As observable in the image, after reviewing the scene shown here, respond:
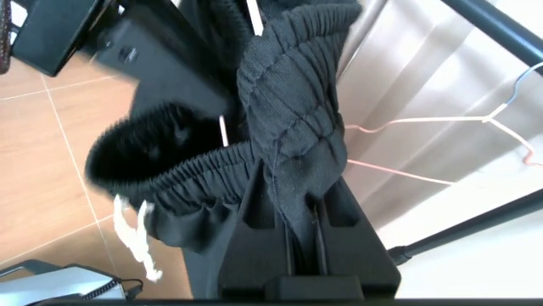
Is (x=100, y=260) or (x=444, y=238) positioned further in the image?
(x=100, y=260)

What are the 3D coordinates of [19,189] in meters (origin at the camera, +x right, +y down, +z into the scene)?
(-1.047, 0.155, 1.123)

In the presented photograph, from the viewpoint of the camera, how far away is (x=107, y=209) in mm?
1176

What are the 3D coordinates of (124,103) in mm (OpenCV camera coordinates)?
(-801, -273, 1492)

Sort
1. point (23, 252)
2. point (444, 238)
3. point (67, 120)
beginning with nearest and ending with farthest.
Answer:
point (444, 238)
point (23, 252)
point (67, 120)

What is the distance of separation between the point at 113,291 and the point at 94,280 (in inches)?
2.84

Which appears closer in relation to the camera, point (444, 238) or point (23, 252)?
point (444, 238)

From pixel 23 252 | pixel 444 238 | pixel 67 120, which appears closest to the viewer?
pixel 444 238

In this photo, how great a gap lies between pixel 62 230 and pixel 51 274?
0.329 m

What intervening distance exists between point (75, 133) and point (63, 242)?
54.1cm

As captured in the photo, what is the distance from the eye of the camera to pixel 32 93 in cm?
137.9

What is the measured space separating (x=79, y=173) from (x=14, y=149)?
0.302m

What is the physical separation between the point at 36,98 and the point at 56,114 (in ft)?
0.481

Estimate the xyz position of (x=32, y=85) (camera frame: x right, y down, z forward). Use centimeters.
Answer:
(-123.6, -35.1, 140.3)

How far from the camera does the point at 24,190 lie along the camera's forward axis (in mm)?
1126

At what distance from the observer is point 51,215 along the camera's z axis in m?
1.106

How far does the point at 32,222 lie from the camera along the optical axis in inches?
42.29

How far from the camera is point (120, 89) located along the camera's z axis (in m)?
1.536

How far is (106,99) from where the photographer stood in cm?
147.8

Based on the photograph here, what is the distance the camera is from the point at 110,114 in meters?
1.436

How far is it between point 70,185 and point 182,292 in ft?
2.232

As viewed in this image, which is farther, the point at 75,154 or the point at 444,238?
the point at 75,154

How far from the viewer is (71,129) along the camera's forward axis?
1.330 m
